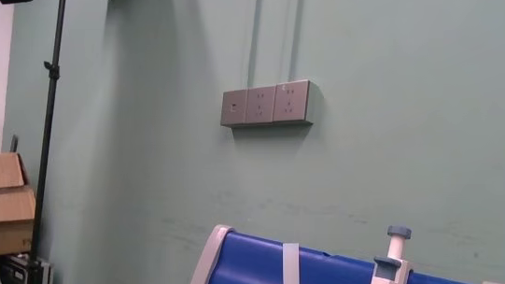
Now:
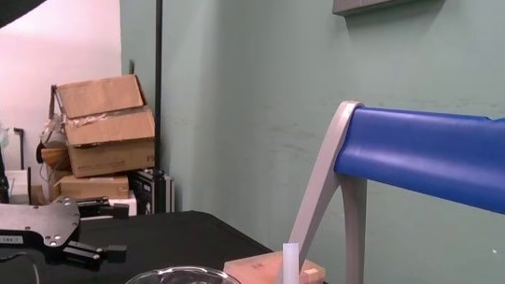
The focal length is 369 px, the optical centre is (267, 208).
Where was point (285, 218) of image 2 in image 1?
out of view
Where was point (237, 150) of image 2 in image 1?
[127, 239]
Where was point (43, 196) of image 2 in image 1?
out of view
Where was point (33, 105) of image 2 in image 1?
out of view
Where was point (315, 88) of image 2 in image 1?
[205, 186]
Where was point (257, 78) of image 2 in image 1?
[150, 170]
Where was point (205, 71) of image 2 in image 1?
[98, 157]
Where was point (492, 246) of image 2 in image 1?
out of view
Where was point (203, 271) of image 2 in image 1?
out of view
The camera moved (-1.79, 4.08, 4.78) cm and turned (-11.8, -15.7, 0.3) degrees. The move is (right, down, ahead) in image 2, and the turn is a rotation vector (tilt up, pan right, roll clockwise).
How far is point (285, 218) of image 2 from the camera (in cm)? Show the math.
In image 1: out of view, so can't triangulate
Depth ≈ 112.6 cm
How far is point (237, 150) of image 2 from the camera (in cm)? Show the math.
In image 1: (127, 239)
Lens distortion: small
Without the rotation = (127, 239) rotated by (11.8, 15.7, -0.3) degrees = (234, 163)
Shift in y = 163 - 150 = 13 px
Pixels from centre = 163 - 208 = -45 px
Depth = (focal length × move down - pixels from centre × move ahead) / shift = (369 × 4.08 - (-45) × 4.78) / 13 = (1505.52 - (-215.1)) / 13 = 1720.62 / 13 = 132.4 cm
